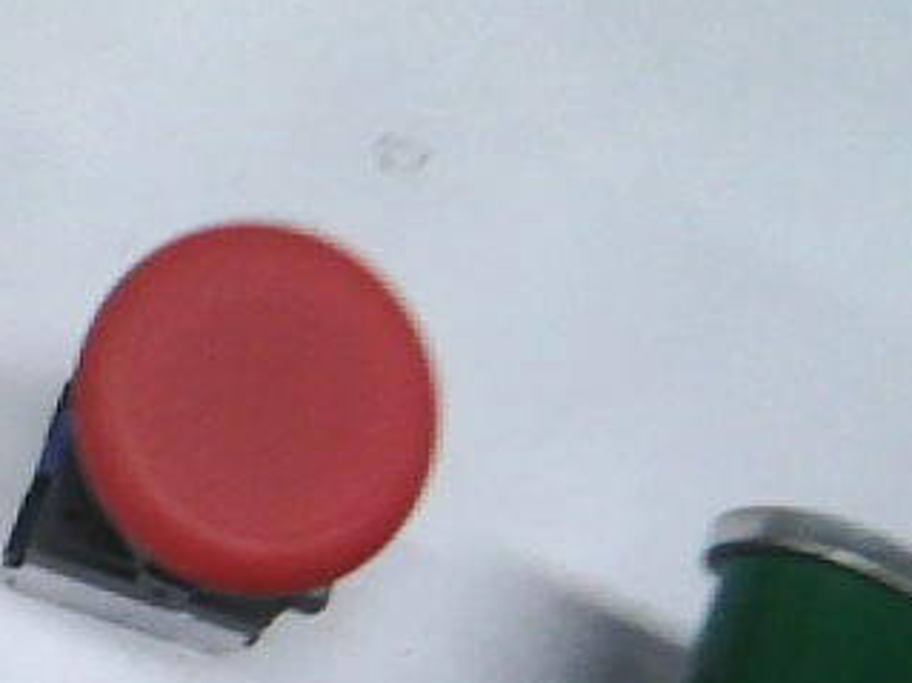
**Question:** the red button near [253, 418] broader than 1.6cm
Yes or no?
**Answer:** yes

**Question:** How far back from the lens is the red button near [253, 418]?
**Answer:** Looks like 5.6in.

